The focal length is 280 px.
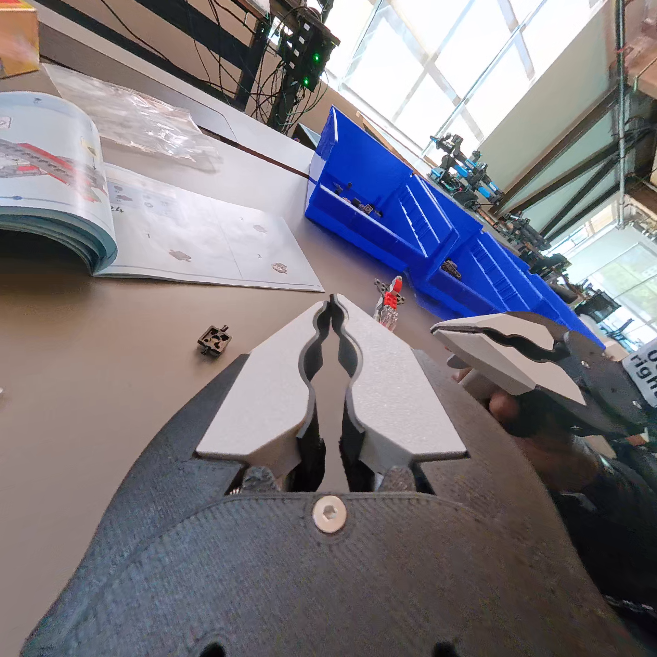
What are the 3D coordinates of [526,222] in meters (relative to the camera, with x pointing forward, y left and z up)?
(3.482, -2.500, 1.338)

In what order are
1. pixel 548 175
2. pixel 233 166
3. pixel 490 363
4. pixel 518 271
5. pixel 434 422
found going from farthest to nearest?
pixel 548 175 > pixel 518 271 > pixel 233 166 > pixel 490 363 > pixel 434 422

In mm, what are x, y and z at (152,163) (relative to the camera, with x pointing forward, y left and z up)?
(275, 176, 165)

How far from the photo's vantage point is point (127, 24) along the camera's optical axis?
159.3 cm

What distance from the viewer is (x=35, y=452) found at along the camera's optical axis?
113mm

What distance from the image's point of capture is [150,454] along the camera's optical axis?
0.211 feet

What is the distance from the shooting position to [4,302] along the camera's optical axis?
138 mm

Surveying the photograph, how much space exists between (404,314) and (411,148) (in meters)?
3.792

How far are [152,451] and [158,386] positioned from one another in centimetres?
10.3

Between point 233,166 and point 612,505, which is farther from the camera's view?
point 233,166

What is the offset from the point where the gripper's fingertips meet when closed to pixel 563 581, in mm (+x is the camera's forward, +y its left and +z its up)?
(-107, -38, -58)

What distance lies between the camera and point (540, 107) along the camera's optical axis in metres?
3.637

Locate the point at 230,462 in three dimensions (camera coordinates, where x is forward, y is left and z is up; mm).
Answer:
(64, 23, -31)

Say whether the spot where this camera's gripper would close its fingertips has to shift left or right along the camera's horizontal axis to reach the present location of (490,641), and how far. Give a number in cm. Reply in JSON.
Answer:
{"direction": "right", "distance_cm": 2.2}

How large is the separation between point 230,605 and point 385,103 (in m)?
3.659

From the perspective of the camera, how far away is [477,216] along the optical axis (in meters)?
2.611

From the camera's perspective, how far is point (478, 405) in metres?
0.076

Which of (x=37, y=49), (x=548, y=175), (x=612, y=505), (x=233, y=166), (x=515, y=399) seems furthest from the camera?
(x=548, y=175)

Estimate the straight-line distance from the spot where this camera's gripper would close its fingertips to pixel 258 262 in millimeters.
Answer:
144

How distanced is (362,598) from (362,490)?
15.5 cm

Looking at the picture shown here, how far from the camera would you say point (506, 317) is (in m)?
0.196

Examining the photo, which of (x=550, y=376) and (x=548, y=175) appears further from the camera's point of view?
(x=548, y=175)

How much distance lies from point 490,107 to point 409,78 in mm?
1352

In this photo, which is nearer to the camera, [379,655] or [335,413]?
[379,655]

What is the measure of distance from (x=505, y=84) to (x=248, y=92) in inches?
125.11

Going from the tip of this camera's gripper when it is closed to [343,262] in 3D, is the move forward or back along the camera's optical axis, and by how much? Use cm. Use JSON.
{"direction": "forward", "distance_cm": 22.2}

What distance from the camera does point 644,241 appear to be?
4.762m
